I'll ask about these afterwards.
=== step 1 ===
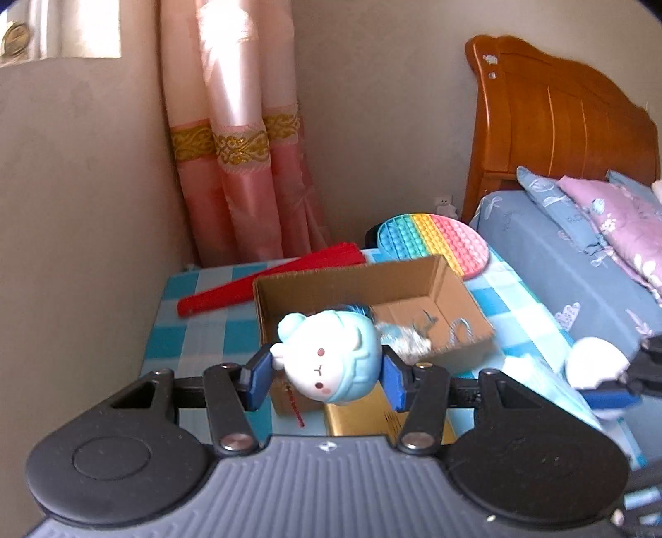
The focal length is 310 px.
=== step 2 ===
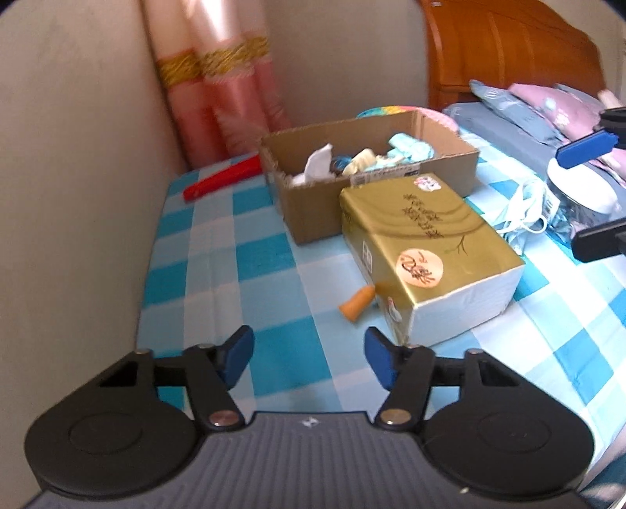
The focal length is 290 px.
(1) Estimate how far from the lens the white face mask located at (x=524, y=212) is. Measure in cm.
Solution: approximately 22 centimeters
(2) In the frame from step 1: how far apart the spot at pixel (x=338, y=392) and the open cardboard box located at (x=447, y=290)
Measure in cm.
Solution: approximately 27 centimeters
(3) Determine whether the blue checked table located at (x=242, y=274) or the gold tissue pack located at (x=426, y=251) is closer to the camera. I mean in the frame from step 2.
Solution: the gold tissue pack
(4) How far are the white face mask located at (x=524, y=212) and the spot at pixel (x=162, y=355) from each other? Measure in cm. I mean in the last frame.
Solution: approximately 35 centimeters
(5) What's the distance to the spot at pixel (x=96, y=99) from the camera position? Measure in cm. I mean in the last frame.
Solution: approximately 22 centimeters
